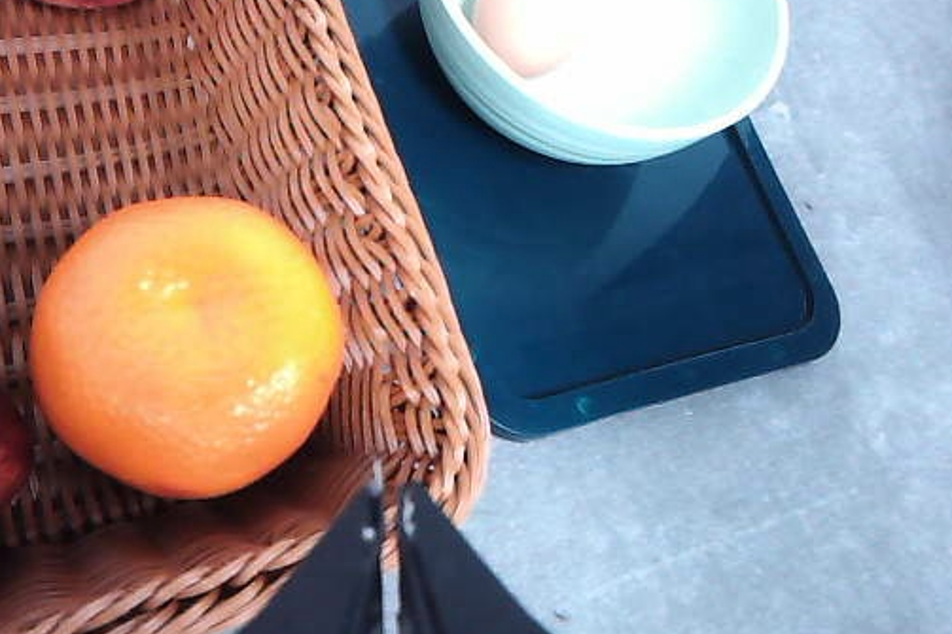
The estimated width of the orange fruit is 2.8 inches.
